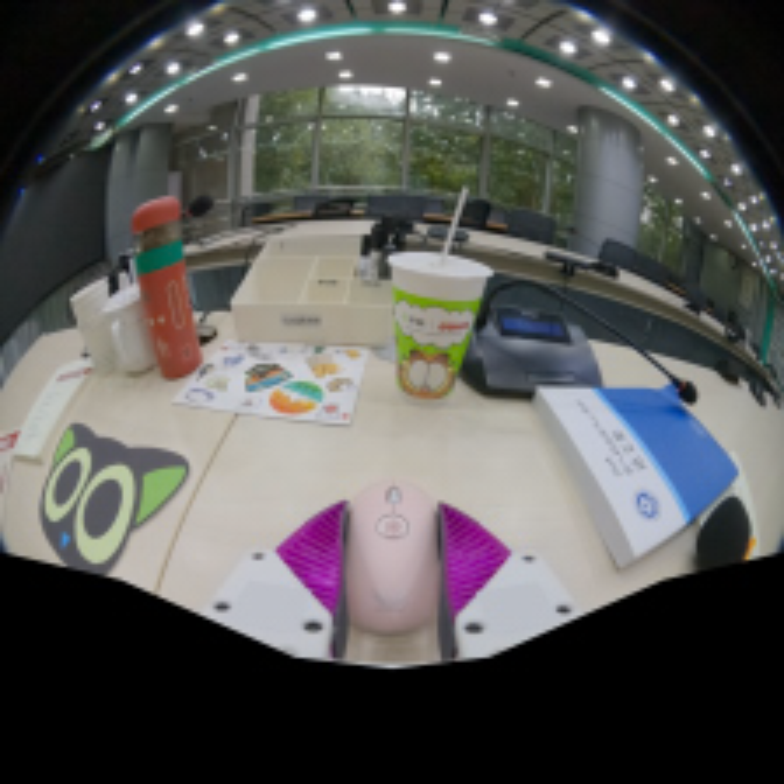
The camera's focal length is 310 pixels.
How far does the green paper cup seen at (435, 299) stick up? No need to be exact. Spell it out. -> Five inches.
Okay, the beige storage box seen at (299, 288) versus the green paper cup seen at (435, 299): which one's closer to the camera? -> The green paper cup.
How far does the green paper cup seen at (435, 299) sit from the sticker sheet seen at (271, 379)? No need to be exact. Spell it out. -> Eight inches.
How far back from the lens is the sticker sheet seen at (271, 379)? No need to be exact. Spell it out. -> Thirteen inches.
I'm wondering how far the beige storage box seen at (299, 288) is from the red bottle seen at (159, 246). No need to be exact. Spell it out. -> Nine inches.
